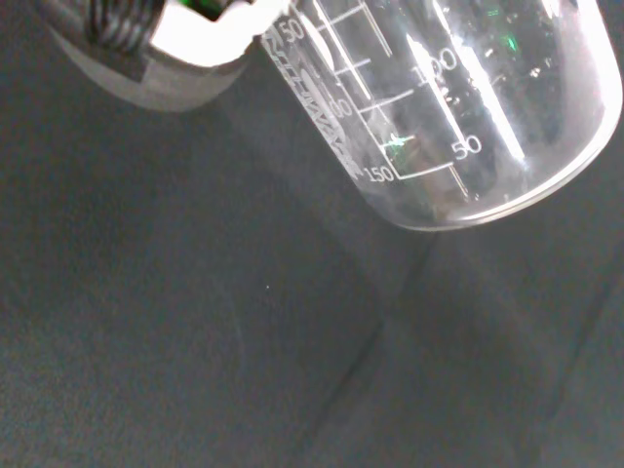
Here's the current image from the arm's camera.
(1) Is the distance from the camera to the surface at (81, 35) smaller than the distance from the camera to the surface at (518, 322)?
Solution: Yes
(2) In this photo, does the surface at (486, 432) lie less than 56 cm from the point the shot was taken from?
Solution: Yes
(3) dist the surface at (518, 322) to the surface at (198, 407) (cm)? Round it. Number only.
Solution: 24
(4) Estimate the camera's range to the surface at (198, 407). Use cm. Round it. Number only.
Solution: 28
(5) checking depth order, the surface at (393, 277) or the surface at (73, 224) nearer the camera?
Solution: surface at (73, 224)
